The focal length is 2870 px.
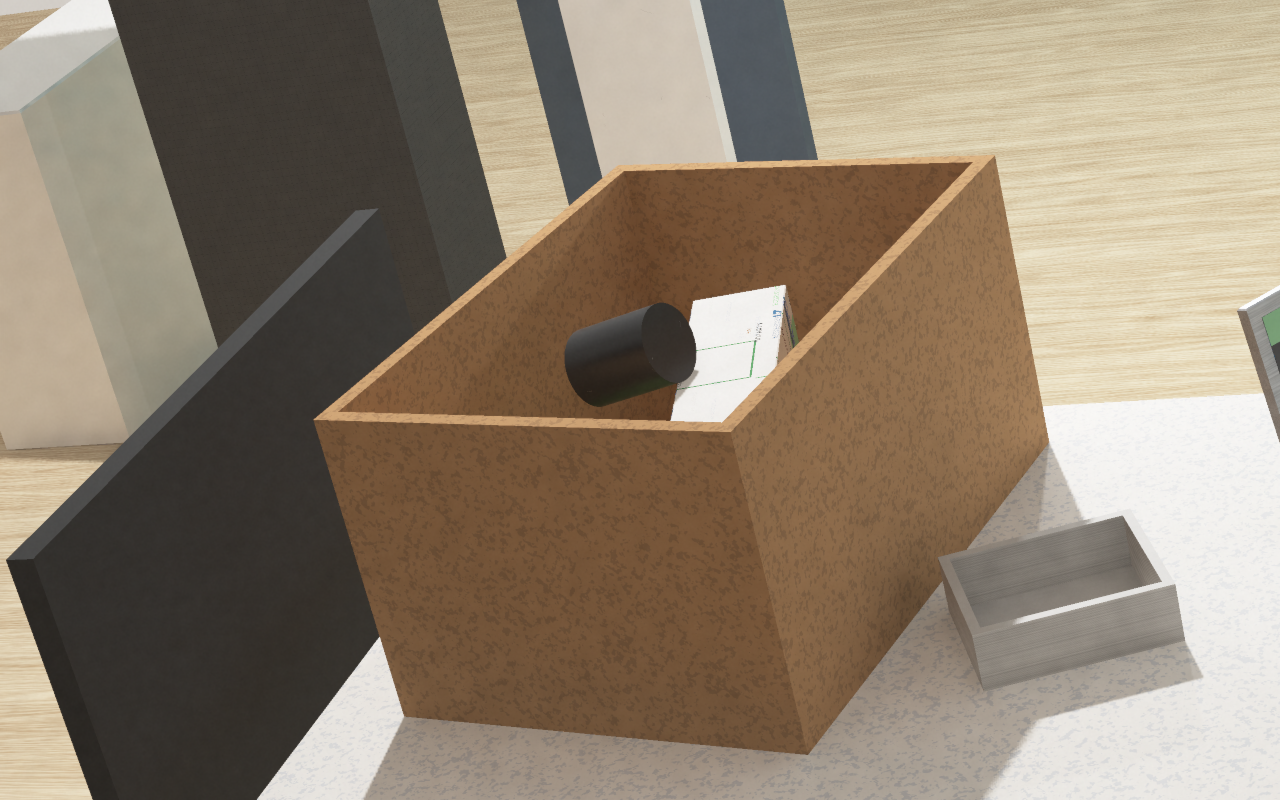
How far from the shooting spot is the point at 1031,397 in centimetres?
200.2

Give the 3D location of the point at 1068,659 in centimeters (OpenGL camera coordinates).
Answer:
(26.0, -15.8, -174.5)

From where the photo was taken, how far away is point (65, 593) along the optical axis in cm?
179.0

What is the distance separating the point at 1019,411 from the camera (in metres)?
1.985

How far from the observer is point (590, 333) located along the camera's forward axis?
6.104 feet

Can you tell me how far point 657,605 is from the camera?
5.678ft

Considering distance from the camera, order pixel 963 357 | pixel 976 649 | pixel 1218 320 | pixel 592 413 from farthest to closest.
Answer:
1. pixel 1218 320
2. pixel 592 413
3. pixel 963 357
4. pixel 976 649

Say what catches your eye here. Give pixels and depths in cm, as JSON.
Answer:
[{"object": "cylinder", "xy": [630, 355], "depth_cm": 183.0}]

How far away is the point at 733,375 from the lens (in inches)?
72.29

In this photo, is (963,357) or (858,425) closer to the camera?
(858,425)

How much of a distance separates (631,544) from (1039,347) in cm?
248.9

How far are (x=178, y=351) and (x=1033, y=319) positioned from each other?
143.1 centimetres

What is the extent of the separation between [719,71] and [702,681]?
6.428 feet

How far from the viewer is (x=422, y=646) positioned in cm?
184.6

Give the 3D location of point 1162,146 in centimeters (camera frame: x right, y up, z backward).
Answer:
(86.0, 41.7, -472.8)

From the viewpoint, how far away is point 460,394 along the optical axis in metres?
1.913

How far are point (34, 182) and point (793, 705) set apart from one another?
2924 mm

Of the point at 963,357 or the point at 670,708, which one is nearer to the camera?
the point at 670,708
